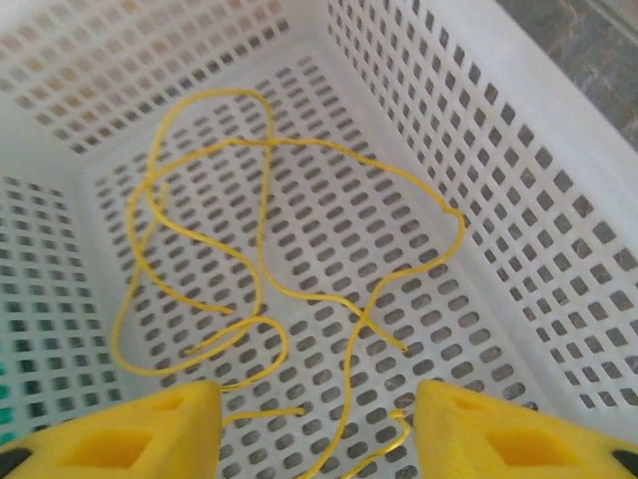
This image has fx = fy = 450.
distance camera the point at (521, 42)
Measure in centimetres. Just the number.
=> 15.1
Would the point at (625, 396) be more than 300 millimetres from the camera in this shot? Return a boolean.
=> false
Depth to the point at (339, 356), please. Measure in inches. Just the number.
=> 9.1
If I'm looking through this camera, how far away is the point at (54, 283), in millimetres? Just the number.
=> 242
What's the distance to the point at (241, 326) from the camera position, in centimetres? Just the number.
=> 24.7
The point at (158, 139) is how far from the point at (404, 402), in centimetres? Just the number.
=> 21.7
